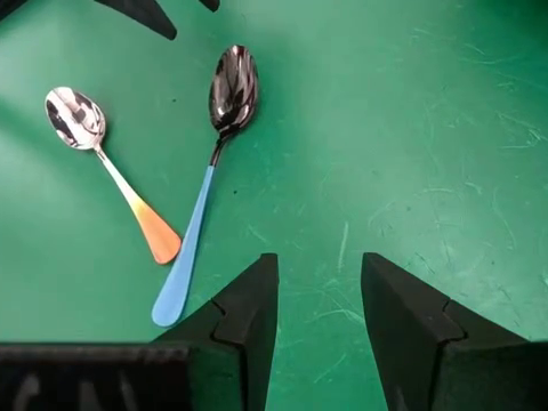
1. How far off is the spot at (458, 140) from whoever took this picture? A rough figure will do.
about 9 inches
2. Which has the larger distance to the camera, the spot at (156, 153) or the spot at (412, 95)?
the spot at (156, 153)
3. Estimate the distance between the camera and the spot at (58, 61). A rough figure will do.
about 16 inches
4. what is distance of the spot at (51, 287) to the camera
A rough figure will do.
about 11 inches
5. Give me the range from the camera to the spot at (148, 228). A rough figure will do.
about 11 inches
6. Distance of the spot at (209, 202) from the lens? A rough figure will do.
about 10 inches
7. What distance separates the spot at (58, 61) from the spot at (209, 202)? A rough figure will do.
about 11 inches
